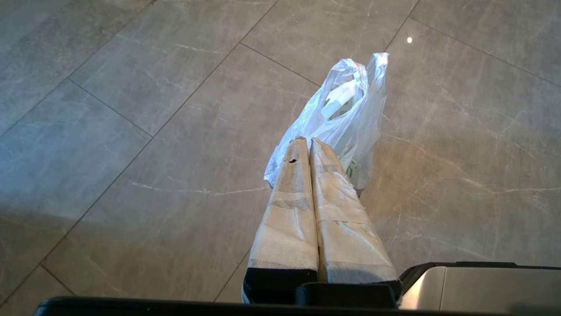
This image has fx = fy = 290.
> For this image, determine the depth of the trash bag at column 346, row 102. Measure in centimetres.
Maybe 48.6 centimetres.
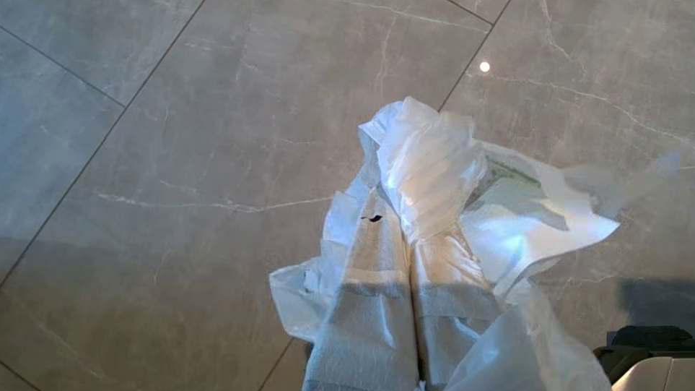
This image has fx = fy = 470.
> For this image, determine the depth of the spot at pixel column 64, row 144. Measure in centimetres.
Maybe 72.4 centimetres.
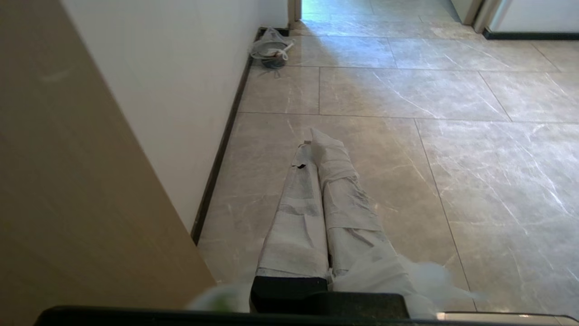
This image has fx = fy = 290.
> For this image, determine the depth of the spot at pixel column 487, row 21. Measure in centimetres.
Maybe 172.2 centimetres.
